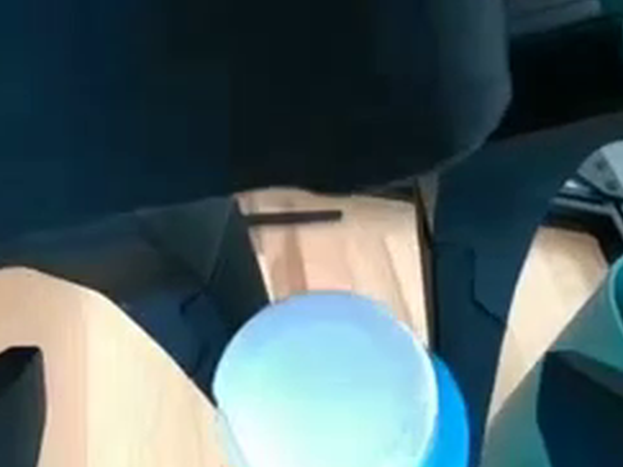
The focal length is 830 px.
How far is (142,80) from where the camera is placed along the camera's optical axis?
5.2 centimetres

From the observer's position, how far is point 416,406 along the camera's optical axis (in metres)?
0.096

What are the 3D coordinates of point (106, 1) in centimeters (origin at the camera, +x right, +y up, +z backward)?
(-1.2, 1.4, -4.8)

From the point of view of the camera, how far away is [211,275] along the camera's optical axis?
0.434 feet

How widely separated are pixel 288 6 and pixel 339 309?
0.187ft

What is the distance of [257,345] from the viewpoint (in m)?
0.102

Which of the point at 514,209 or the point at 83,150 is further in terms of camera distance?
the point at 514,209

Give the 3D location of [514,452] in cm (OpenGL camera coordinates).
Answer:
(8.4, -9.2, -35.9)

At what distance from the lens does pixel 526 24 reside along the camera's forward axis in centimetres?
11.4

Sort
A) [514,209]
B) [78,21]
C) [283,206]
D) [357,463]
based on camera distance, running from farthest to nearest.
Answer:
1. [283,206]
2. [514,209]
3. [357,463]
4. [78,21]

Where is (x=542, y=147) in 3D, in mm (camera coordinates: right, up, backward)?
(29, 11, -109)

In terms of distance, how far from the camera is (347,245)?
46.5cm

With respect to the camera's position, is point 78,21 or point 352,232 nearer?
point 78,21

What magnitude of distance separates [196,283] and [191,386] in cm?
24.1

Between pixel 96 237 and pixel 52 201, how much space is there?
0.055 metres

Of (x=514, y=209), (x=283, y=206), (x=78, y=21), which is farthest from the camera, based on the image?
(x=283, y=206)

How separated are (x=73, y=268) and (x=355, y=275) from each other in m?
0.336

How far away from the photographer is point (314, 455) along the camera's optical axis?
9.6 centimetres

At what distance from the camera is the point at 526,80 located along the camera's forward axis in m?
0.114

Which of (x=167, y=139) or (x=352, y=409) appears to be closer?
(x=167, y=139)

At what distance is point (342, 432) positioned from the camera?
96mm

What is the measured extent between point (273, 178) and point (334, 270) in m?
0.389

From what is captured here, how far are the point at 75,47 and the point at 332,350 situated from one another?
0.058 metres
